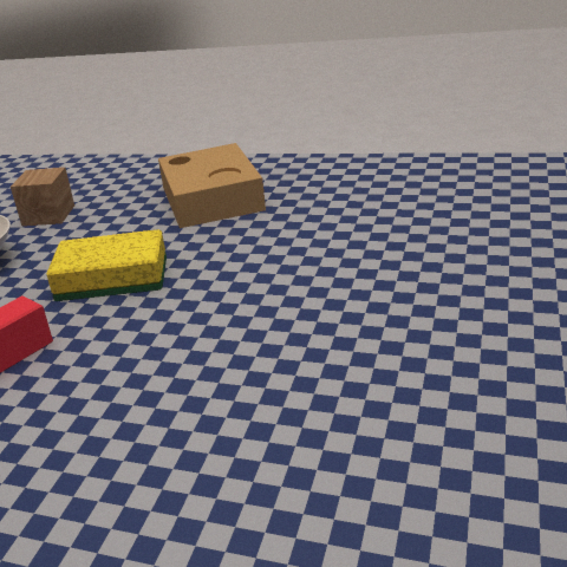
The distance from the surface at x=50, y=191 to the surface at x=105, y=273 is 6.5 inches.
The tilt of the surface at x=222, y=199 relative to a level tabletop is 90°.
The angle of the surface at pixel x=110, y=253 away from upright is 90°.
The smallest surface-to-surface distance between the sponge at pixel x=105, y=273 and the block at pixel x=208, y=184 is 2.1 inches.
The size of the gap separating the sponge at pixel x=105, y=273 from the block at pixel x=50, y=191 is 3.8 inches.
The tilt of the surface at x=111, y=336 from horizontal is 0°.
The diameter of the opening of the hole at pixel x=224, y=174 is 1.2 inches.
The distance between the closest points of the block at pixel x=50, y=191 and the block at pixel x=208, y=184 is 3.5 inches.
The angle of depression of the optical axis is 30°.
